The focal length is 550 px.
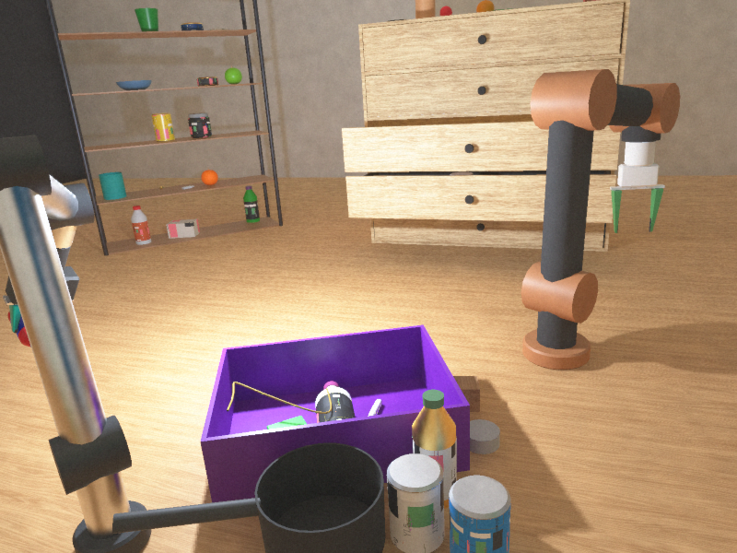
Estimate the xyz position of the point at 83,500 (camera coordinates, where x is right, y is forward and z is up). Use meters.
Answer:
(-0.373, 0.714, -0.293)

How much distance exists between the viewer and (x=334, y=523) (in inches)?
30.58

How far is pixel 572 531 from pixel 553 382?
0.390 metres

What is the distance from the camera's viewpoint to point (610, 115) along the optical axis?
101.9 centimetres

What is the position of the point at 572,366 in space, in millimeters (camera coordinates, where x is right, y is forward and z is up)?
(424, 1135, -187)

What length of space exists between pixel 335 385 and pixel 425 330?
20.6cm

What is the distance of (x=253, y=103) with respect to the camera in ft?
8.099

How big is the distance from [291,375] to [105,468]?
43.8cm

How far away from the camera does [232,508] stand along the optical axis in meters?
0.686

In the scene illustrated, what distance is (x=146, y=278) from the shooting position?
6.165ft

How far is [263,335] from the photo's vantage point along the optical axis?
1393 millimetres

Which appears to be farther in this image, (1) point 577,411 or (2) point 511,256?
(2) point 511,256

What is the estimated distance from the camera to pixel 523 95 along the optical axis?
5.791ft

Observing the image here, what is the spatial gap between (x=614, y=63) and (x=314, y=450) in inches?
58.60

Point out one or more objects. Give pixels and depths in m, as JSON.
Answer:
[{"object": "can", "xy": [415, 503], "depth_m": 0.687}, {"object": "pot", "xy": [298, 502], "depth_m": 0.816}, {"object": "cylinder", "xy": [484, 437], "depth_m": 0.904}]

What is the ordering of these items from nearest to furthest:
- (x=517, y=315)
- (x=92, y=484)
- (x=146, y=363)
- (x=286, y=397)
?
(x=92, y=484)
(x=286, y=397)
(x=146, y=363)
(x=517, y=315)

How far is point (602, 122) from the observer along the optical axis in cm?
100.6

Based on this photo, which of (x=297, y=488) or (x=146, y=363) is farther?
(x=146, y=363)
